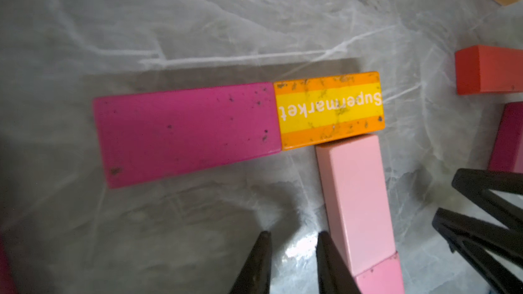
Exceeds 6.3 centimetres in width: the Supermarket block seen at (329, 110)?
No
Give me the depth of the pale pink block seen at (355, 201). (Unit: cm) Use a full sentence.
The range from the camera to the pale pink block seen at (355, 201) is 10.2 centimetres.
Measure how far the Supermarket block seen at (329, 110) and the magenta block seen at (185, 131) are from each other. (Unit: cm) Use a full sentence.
The Supermarket block seen at (329, 110) and the magenta block seen at (185, 131) are 6.0 centimetres apart.
